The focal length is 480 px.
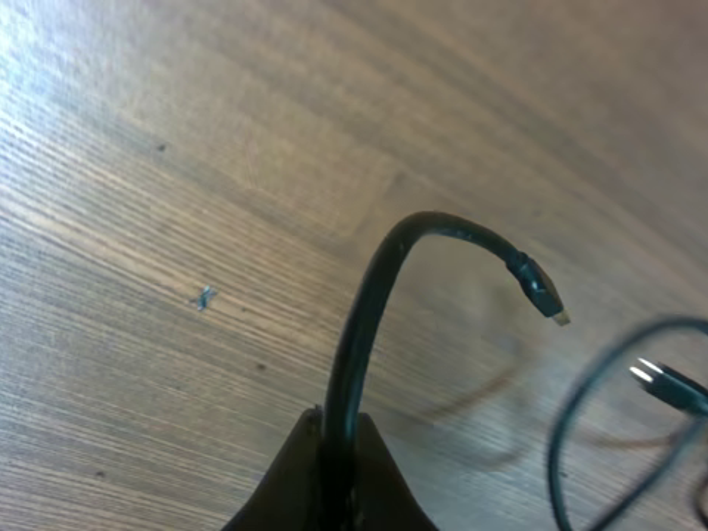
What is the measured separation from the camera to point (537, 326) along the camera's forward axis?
0.262 metres

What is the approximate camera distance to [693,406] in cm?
31.0

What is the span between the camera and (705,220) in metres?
0.289

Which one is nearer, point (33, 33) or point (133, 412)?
point (33, 33)

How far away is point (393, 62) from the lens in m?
0.216

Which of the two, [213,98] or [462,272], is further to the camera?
[462,272]

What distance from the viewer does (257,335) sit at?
215mm

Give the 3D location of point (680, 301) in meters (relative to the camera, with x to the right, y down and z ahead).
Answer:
(0.197, 0.022, 0.292)

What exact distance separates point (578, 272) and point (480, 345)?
0.070m

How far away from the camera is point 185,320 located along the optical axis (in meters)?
0.204

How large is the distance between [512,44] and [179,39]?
6.06 inches

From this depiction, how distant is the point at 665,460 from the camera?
31.0cm

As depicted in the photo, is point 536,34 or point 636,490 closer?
point 536,34

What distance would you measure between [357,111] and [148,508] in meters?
0.202

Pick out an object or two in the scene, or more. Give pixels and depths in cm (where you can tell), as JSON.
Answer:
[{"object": "small plug", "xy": [545, 292], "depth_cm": 25.5}, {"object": "thin black cable", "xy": [366, 301]}]

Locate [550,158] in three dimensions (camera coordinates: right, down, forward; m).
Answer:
(0.101, -0.055, 0.249)

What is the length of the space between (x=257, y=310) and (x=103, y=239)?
6.9 centimetres

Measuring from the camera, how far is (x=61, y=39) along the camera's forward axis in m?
0.175
